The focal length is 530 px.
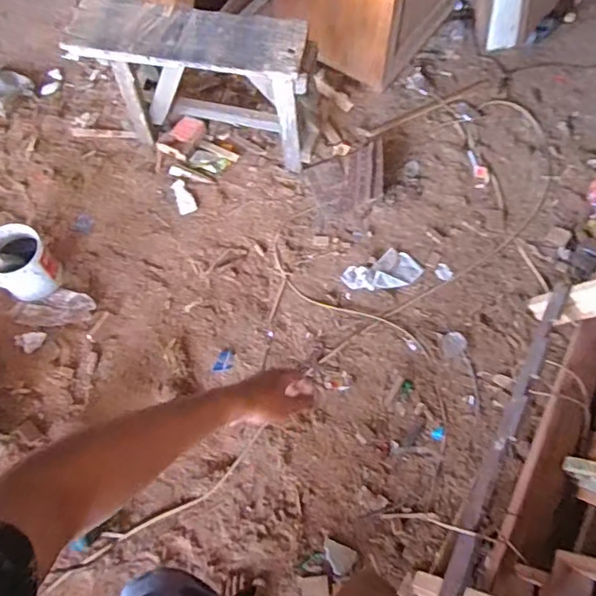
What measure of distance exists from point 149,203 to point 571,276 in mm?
1556

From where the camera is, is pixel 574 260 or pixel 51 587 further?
pixel 574 260

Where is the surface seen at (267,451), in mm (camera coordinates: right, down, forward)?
(-92, 456, 1577)

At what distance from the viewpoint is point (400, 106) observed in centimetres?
218.7

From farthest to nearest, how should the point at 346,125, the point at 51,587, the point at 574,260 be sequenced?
the point at 346,125, the point at 574,260, the point at 51,587

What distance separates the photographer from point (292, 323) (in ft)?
5.876

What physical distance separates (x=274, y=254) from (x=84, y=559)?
3.566 ft

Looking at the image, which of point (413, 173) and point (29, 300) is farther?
point (413, 173)

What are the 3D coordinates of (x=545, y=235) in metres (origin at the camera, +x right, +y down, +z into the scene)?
(0.919, -0.231, 1.973)

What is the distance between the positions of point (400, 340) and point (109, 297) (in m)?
0.981

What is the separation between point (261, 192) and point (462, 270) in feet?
2.574

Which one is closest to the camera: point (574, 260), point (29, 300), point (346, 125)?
point (29, 300)

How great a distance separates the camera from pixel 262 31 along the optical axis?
5.236ft

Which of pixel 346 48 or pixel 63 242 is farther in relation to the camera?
pixel 346 48

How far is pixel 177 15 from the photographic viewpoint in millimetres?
1679

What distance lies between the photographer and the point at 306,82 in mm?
1628

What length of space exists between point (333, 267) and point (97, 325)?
32.12 inches

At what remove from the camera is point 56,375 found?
1643 mm

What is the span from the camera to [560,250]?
1.948 meters

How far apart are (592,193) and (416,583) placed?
1543 millimetres

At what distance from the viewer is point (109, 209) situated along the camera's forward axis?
193.6 cm

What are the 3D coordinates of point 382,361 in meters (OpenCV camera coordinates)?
(0.279, 0.210, 1.745)

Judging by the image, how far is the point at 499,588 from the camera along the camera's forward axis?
1.327 metres
